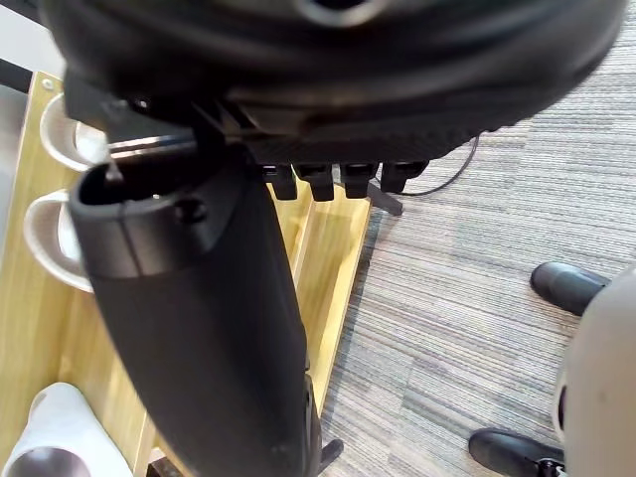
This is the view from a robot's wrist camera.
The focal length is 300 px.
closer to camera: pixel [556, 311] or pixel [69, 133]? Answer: pixel [69, 133]
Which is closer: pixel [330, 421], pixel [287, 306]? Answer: pixel [287, 306]
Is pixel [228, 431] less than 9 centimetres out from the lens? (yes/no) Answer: yes
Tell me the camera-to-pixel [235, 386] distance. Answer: 6.0 centimetres
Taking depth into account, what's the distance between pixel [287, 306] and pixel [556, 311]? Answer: 57.1 centimetres
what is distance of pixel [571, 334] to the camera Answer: 46.8 centimetres
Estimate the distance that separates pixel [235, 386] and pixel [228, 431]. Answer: 1.2 centimetres
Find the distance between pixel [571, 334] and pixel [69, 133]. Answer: 68.5 centimetres
